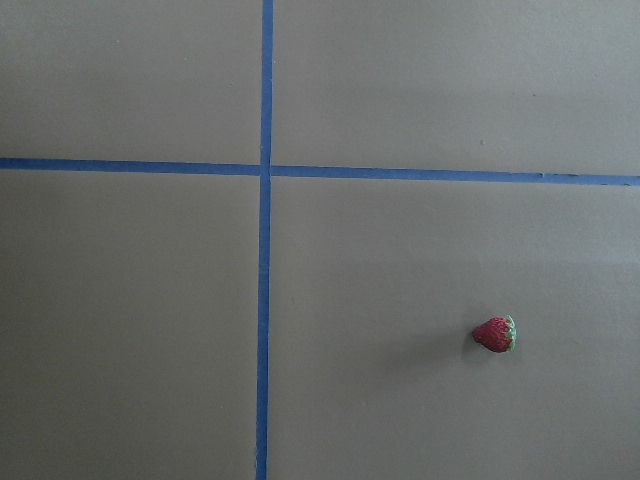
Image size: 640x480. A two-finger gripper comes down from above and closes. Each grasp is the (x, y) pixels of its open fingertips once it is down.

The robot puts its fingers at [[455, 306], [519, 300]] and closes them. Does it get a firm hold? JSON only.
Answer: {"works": false, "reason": "misses"}

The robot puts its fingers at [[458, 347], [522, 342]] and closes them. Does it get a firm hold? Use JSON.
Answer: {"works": true}

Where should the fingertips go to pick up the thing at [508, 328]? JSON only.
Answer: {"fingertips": [[482, 359], [499, 302]]}

